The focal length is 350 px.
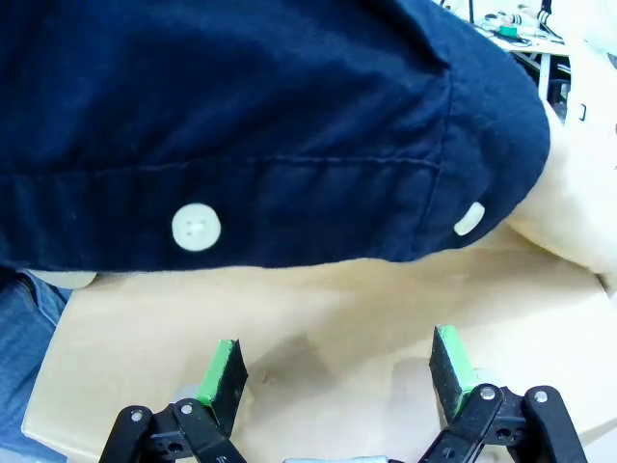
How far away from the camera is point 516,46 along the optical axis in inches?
48.88

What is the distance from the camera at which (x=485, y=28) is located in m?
1.515

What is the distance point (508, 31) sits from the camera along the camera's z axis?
1316 millimetres

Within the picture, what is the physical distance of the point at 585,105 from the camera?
0.467m
